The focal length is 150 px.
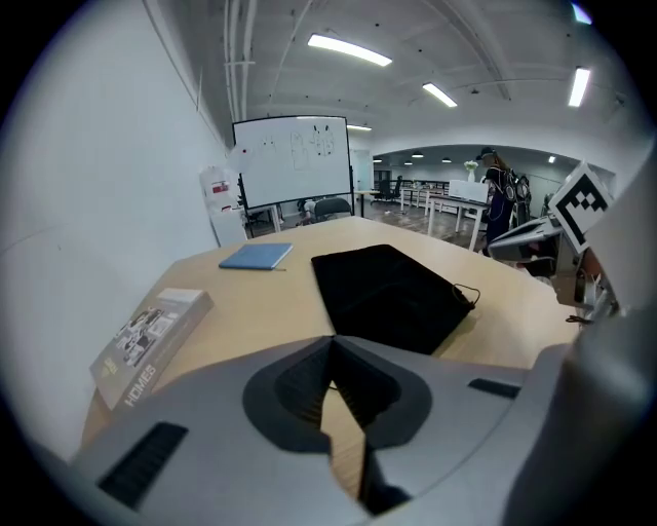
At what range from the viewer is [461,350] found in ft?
0.502

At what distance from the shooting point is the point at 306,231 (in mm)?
691

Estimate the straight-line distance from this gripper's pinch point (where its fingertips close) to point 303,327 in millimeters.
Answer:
136

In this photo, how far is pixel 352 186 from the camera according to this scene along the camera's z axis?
1730 millimetres

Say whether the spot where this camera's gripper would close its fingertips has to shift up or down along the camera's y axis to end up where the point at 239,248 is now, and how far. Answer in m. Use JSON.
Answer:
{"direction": "up", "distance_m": 0.117}

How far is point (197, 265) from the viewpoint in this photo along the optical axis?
47.9cm

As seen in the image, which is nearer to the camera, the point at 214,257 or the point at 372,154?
the point at 214,257

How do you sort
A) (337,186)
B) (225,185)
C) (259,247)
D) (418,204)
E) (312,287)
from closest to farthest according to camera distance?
(312,287) < (259,247) < (225,185) < (337,186) < (418,204)

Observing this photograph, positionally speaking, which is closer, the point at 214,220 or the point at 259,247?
the point at 259,247

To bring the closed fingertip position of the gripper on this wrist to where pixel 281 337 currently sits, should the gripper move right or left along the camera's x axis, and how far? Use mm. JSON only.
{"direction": "left", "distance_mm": 78}

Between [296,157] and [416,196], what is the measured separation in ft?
16.829

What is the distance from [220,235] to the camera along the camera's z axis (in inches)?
54.61

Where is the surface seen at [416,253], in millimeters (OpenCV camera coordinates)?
(253, -29, 413)

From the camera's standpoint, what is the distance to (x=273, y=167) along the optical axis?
1.361 meters

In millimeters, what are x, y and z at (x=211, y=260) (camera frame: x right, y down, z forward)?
(-443, -11, 510)

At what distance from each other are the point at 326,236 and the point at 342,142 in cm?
150.1

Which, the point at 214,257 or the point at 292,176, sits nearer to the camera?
the point at 214,257

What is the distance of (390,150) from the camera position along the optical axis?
456.2cm

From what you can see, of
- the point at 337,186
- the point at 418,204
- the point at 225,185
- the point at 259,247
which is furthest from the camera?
the point at 418,204

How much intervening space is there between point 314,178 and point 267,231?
261.5 cm

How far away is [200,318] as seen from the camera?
0.244 m

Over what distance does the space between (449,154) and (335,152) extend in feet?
17.693

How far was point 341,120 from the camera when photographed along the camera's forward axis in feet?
4.371

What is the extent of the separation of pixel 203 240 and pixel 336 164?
59.26 inches

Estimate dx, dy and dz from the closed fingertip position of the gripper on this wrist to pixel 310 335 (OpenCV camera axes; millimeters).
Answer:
(-34, 52, 105)

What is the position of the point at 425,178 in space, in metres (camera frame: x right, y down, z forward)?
(3.857, -3.390, 5.129)

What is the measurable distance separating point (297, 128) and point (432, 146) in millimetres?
4634
